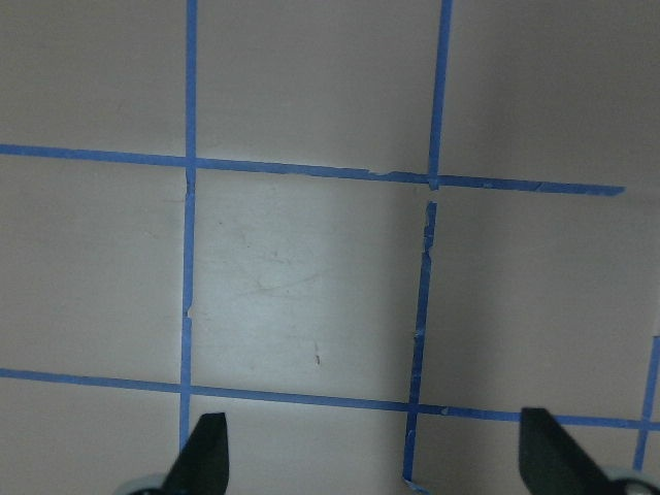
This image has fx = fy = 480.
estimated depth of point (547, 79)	446 millimetres
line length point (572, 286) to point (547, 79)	201 millimetres
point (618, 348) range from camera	492 millimetres
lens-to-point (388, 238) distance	476 millimetres
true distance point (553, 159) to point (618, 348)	206 millimetres
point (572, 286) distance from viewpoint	481 millimetres
